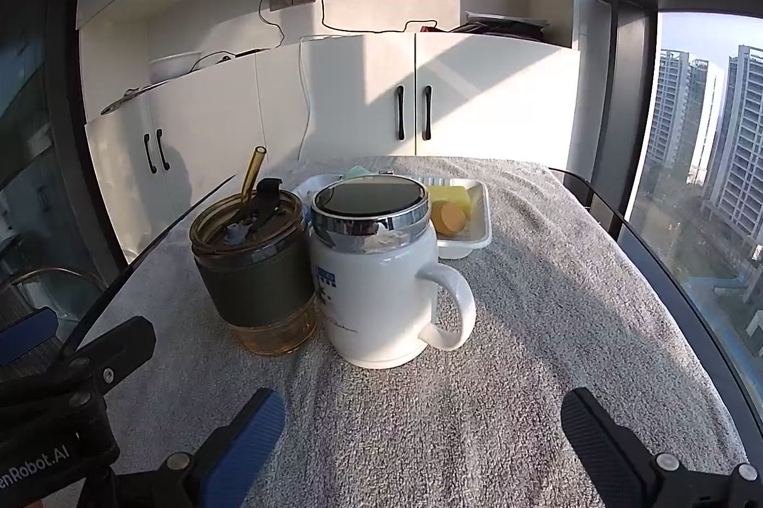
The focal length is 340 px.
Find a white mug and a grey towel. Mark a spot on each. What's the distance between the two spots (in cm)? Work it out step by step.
White mug: at (379, 292), depth ≈ 20.1 cm
Grey towel: at (475, 407), depth ≈ 21.9 cm
Difference in the image plane ≈ 10.0 cm
Depth difference = 21.9 - 20.1 = 1.8 cm
Distance = √(difference in the image plane² + depth difference²) = √(10.0² + 1.8²) = 10.2 cm
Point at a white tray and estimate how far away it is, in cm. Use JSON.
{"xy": [478, 235], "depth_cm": 35.9}
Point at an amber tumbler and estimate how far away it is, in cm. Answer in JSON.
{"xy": [255, 275], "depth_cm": 19.7}
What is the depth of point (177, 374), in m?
0.227
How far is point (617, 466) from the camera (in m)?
0.063
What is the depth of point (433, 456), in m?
0.191
